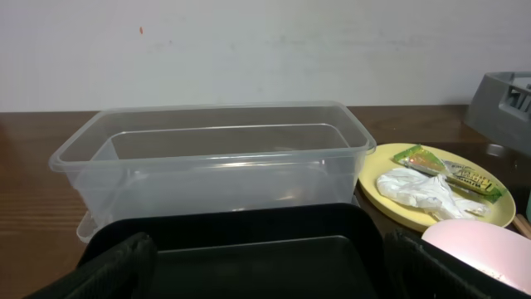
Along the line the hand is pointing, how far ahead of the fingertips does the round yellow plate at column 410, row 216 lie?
Roughly 18.5 cm

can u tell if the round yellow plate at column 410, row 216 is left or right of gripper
Right

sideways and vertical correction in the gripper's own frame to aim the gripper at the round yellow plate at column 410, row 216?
Right by 17.3 cm, then down by 14.2 cm

